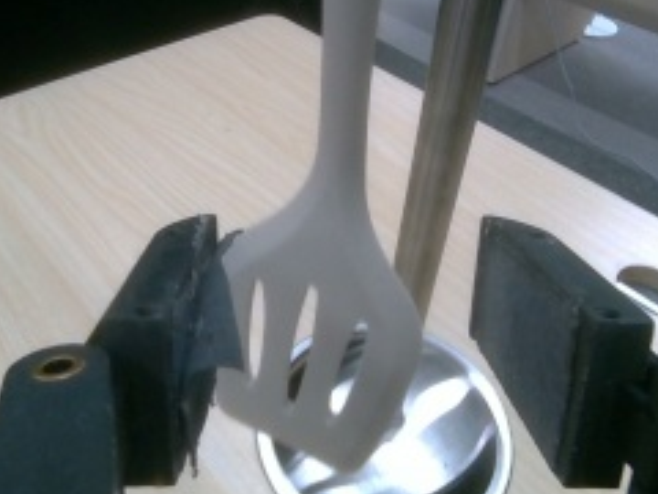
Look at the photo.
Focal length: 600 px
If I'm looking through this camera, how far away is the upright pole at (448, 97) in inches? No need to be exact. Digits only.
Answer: 8
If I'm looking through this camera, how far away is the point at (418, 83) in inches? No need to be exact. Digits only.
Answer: 84
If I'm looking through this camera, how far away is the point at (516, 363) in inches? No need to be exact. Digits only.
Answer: 4
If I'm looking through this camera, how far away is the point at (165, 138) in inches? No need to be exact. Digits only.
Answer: 21
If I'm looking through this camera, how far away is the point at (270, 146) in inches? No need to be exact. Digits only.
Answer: 21
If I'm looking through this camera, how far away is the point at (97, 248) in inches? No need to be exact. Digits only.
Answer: 17
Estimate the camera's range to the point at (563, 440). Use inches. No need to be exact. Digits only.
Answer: 3
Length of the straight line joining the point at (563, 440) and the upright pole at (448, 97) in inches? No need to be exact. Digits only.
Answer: 6
